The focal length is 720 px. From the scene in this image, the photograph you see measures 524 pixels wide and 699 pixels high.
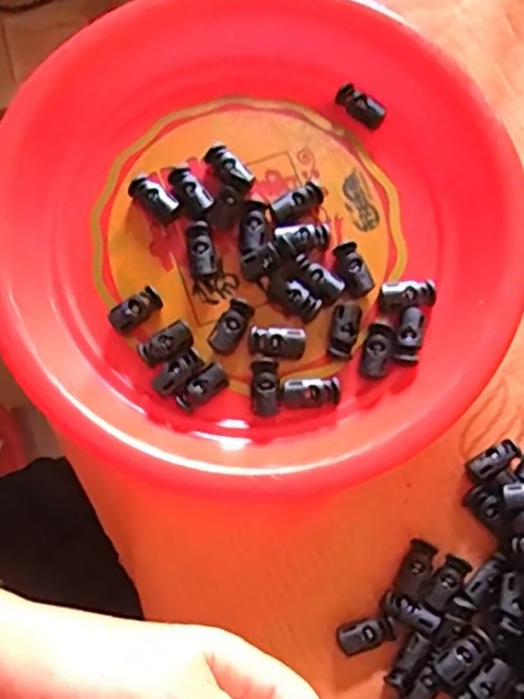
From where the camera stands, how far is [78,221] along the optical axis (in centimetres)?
36.8

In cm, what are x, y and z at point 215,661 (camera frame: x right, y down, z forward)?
(-1.7, 11.5, 25.5)

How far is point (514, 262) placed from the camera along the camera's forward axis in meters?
0.347

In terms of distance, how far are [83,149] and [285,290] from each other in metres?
0.129

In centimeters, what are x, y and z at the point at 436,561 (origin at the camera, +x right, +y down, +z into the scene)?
(8.3, 10.1, 33.8)

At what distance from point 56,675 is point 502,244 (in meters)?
0.270

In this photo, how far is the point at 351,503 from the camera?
34.1 cm

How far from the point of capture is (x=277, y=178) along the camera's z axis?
0.379 metres

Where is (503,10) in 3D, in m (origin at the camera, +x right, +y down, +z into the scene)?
(0.134, -0.188, 0.426)

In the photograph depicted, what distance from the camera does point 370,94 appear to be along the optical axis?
386mm

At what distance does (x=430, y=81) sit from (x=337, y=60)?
1.91 inches

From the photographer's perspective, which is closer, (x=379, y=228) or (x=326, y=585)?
(x=326, y=585)

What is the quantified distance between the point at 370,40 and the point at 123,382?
0.211 m

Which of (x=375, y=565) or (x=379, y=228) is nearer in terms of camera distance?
(x=375, y=565)

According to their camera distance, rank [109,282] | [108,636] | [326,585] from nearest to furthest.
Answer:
[108,636]
[326,585]
[109,282]

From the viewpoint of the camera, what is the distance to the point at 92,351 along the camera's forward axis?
34.9 cm

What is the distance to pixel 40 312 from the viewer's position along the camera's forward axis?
340mm

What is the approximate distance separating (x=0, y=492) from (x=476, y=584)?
12.23 inches

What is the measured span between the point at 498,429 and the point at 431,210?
0.380 ft

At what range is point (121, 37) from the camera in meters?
0.379

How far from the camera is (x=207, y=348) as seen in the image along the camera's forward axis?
1.159ft

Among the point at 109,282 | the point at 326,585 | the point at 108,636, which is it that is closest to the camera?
the point at 108,636

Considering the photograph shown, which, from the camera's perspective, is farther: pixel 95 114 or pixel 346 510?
pixel 95 114
